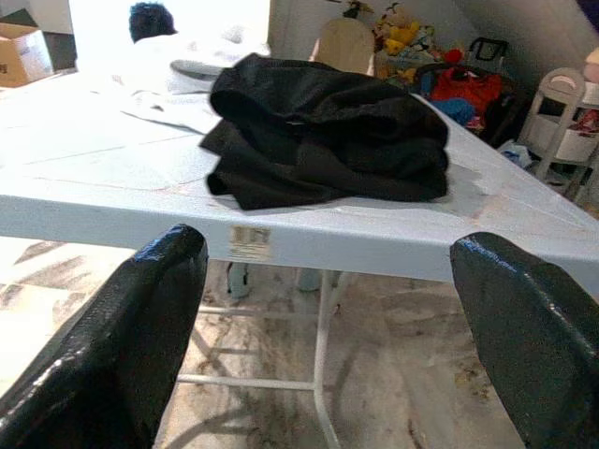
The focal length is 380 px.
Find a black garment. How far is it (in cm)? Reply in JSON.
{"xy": [328, 141], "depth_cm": 36.2}
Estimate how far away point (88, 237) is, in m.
0.312
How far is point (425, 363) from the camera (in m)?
1.163
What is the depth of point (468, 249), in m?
0.095
